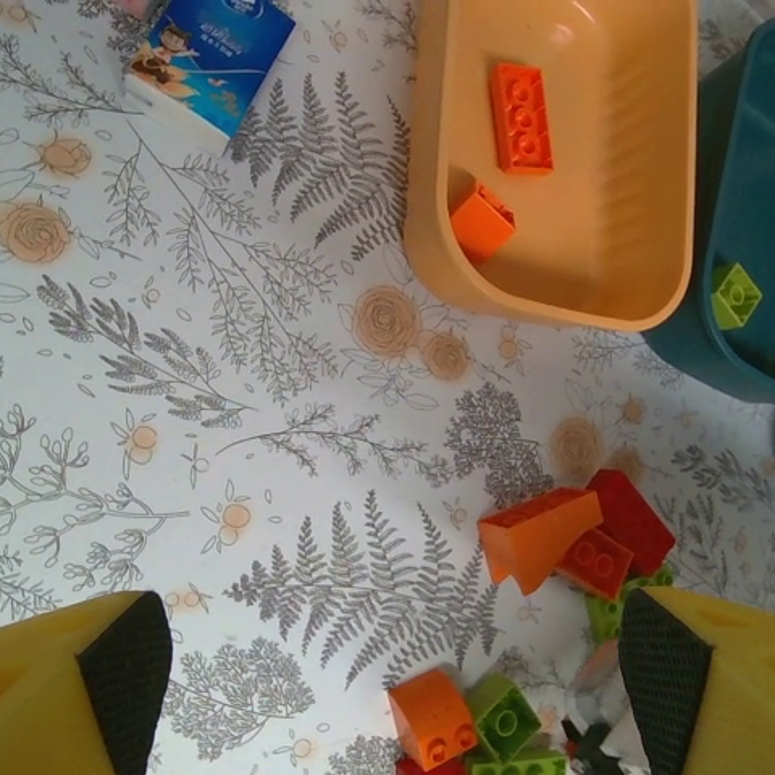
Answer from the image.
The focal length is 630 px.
(1) Where's the blue-and-white box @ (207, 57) relative to the claw, left or right?
Solution: Left.
(2) Where's the loose legos relative to the claw, left or right?
Solution: Right.
(3) the depth at the blue-and-white box?
Solution: Approximately 289 mm.
(4) Along the line the hand is pointing, how far ahead of the fingertips does the loose legos lie?
Solution: Approximately 207 mm.
